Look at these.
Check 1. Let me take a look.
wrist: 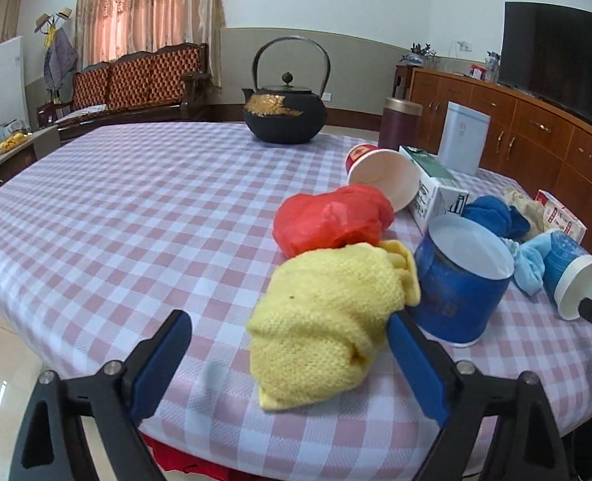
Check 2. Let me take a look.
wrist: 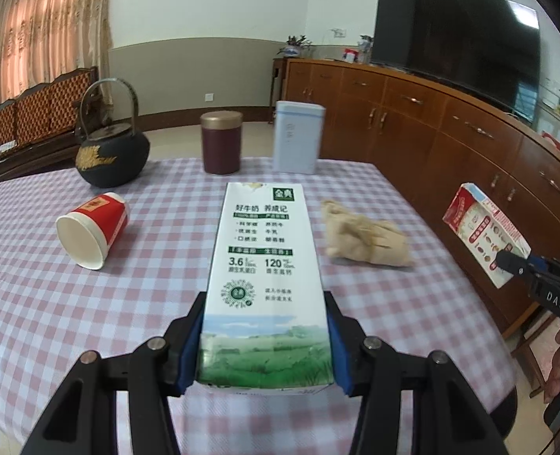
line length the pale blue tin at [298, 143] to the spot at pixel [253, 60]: 2.340 metres
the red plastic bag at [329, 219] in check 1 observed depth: 0.154 metres
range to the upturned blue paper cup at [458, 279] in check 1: 0.125 metres
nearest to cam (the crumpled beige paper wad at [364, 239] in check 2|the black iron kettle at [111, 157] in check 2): The crumpled beige paper wad
